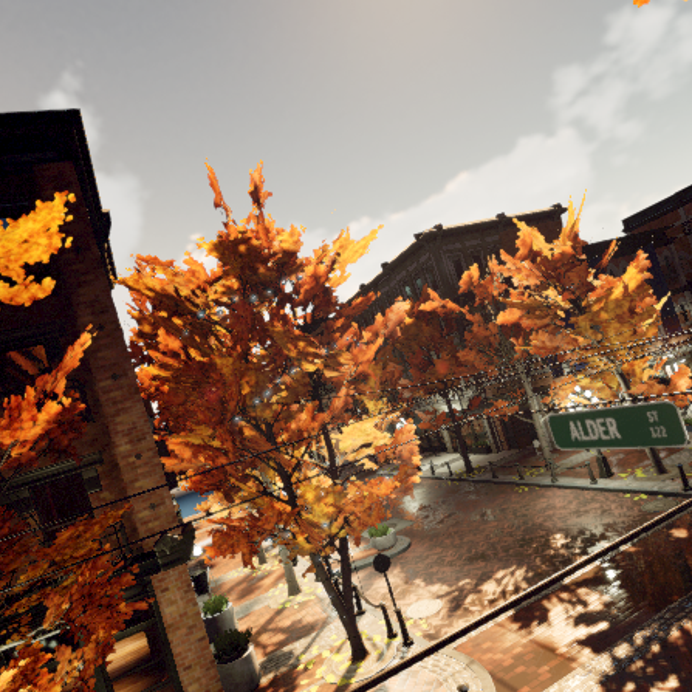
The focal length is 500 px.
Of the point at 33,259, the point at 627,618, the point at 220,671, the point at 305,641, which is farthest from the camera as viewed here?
the point at 305,641

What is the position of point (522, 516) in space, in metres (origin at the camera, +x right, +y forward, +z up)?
(6.49, 17.86, -6.30)

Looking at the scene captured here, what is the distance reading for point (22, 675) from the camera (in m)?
6.75

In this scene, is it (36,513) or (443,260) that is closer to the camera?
(36,513)

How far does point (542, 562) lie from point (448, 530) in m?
5.60

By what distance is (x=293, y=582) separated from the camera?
16449 mm

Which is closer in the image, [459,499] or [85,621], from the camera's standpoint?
[85,621]

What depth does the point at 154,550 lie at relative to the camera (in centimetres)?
1049

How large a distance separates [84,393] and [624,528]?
14.9 metres

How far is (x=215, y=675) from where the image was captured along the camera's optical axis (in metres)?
10.3

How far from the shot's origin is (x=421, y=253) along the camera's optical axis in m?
32.5

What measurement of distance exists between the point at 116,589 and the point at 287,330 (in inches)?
222

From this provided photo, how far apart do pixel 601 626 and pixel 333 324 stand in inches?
337

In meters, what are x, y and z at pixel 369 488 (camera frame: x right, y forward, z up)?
(0.51, 10.71, -3.15)

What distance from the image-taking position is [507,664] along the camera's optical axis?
947 cm

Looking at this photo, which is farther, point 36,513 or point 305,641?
point 305,641

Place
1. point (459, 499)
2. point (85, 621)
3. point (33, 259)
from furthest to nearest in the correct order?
point (459, 499) → point (33, 259) → point (85, 621)

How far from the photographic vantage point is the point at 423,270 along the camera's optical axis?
33040 mm

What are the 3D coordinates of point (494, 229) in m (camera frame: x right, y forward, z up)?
(9.77, 33.25, 7.54)

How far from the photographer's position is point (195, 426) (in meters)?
15.6

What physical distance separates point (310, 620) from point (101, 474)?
7617mm

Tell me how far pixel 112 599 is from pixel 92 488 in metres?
4.49

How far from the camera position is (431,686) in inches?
373
